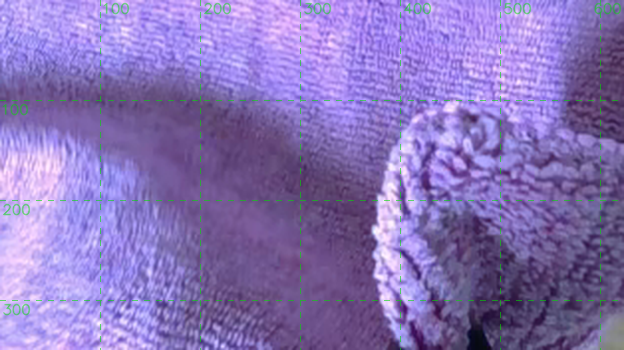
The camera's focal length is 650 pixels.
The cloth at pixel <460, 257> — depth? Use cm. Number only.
8.2
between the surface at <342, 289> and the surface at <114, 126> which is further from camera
surface at <114, 126>
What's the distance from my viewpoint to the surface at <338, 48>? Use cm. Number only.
15.9
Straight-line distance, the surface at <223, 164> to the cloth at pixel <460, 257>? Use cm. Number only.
9.9
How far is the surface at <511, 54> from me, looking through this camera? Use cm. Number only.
14.3
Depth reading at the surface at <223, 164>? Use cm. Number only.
17.1
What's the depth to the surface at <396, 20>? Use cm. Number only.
15.2
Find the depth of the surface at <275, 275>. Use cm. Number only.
15.7
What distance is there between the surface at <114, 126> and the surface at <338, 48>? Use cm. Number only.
6.2
